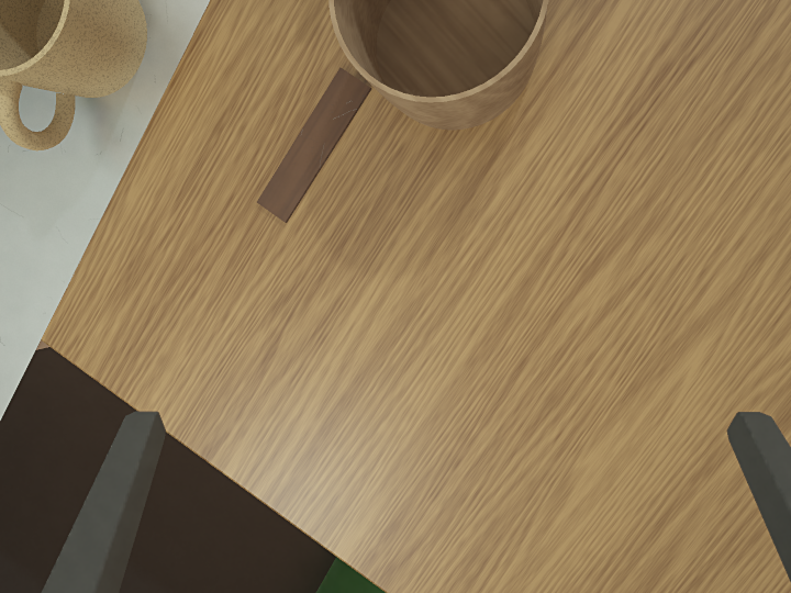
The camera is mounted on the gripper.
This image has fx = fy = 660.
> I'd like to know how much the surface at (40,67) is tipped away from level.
~89 degrees.
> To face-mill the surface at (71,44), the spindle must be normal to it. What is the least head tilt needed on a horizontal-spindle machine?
~2 degrees.
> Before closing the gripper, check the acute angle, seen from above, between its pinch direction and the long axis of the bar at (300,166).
~56 degrees.
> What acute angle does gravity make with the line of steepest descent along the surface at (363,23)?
~2 degrees.
